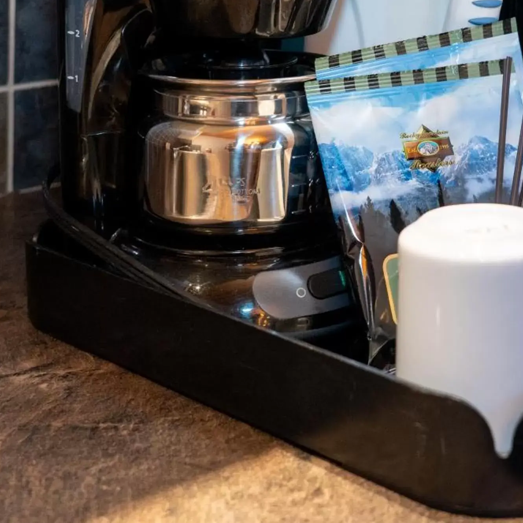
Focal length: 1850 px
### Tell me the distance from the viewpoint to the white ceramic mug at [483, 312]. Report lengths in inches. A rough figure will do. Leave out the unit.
33

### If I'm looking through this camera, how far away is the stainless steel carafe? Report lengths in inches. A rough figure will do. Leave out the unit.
39

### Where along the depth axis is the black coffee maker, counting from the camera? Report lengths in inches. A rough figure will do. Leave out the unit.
39

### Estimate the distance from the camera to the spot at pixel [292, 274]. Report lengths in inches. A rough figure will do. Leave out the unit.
39

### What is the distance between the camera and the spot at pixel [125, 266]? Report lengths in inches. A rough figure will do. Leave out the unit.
39

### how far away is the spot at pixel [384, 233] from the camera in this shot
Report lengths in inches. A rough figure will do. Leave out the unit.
39

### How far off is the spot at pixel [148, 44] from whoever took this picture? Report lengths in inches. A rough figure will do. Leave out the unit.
42

